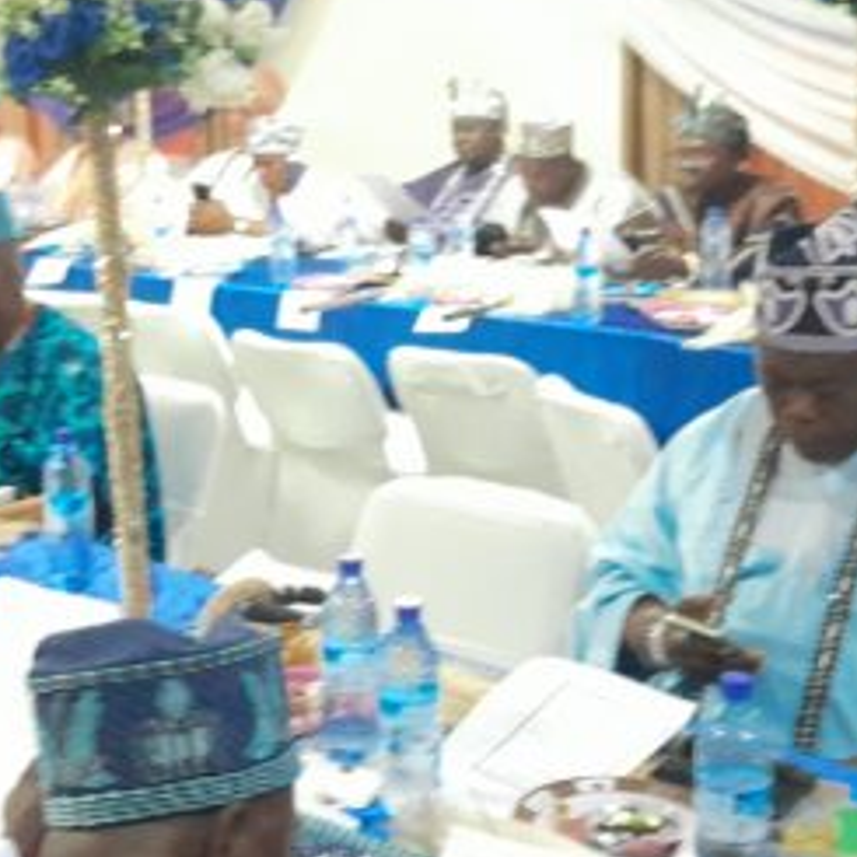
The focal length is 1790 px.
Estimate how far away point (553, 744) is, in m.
2.035
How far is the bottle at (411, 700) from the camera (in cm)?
191.4
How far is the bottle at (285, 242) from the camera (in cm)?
538.6
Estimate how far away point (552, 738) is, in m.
2.035
